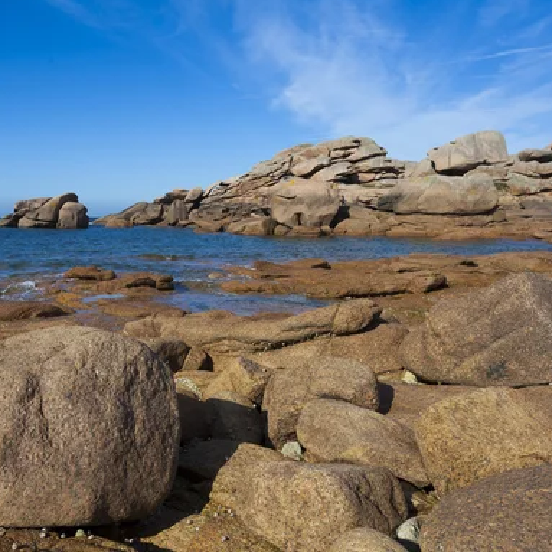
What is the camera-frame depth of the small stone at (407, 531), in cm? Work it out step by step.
Edge pixels: (414, 516), (414, 543)
Physical size across the line of sight ≈ 21.1 cm
Size in pixels = 543 - 516 = 27 px
Focal length ≈ 540 px
Depth = focal length * physical size / size in pixels = 540 * 21.1 / 27 = 422.0 cm
